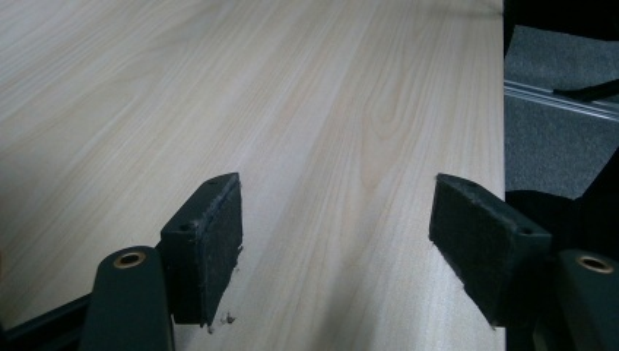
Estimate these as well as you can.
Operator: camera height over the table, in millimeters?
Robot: It's 141 mm up.
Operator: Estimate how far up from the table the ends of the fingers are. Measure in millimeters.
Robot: I'd estimate 44 mm.
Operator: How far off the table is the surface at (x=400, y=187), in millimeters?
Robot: It's 0 mm up.
